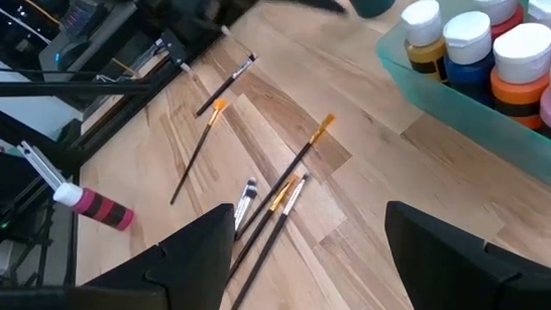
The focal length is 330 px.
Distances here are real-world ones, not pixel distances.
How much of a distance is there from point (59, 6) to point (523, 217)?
12.138ft

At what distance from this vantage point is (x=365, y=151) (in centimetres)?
31.8

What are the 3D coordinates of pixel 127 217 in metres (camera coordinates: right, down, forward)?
(-0.214, 0.091, 0.476)

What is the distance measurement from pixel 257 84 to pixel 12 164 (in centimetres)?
289.5

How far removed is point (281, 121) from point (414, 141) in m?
0.172

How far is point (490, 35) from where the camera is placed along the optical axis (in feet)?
0.653

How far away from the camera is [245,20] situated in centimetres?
63.1

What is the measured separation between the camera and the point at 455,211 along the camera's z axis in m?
0.242

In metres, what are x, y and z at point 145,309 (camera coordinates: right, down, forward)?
(-0.020, 0.024, 0.051)

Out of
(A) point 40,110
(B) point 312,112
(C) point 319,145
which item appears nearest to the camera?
(C) point 319,145

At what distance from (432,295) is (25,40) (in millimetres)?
3747

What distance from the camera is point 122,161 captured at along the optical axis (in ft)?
1.965

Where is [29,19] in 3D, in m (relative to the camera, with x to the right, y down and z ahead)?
(-2.133, -1.173, 2.868)

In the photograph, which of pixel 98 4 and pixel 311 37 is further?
pixel 98 4

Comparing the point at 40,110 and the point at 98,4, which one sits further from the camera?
the point at 40,110

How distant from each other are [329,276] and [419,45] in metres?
0.196

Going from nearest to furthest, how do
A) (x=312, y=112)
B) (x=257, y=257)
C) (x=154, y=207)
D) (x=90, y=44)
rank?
1. (x=257, y=257)
2. (x=312, y=112)
3. (x=154, y=207)
4. (x=90, y=44)

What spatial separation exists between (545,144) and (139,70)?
2.680 ft

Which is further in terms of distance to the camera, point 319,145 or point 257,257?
point 319,145

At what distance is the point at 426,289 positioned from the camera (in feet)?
0.264

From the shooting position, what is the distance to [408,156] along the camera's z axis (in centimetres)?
29.0

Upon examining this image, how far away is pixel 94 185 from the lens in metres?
0.611

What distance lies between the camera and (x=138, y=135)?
619 millimetres
